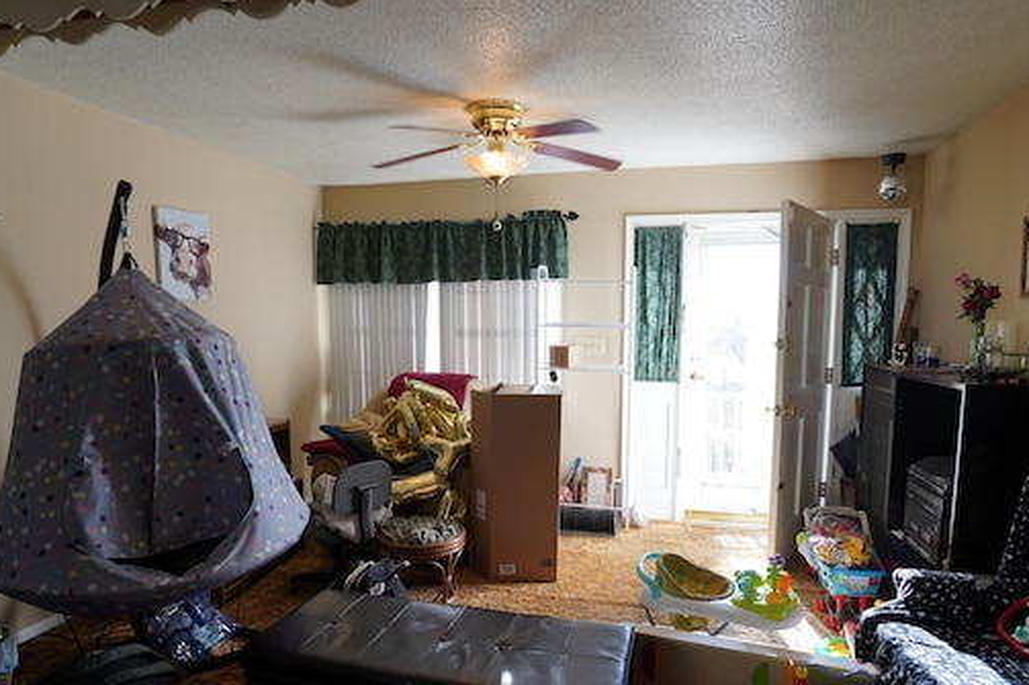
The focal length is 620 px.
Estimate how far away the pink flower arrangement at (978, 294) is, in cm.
252.7
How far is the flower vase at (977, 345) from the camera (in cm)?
241.6
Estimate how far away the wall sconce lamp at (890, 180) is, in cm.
354.6
